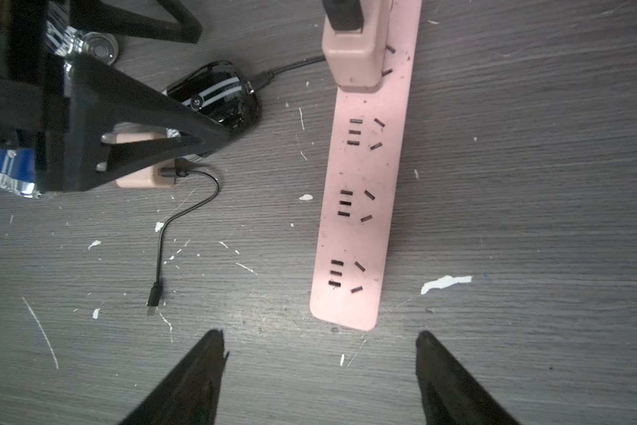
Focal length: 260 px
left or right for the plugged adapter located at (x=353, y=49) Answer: right
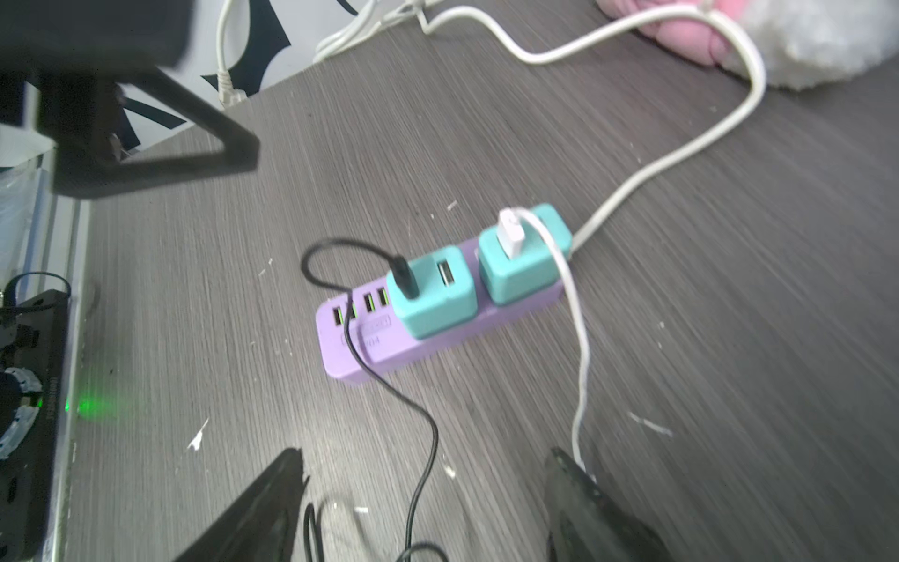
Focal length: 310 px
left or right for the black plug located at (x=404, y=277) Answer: left
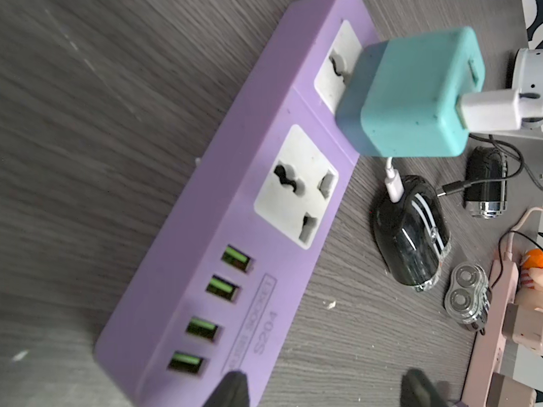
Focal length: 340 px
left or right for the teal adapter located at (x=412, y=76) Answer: right
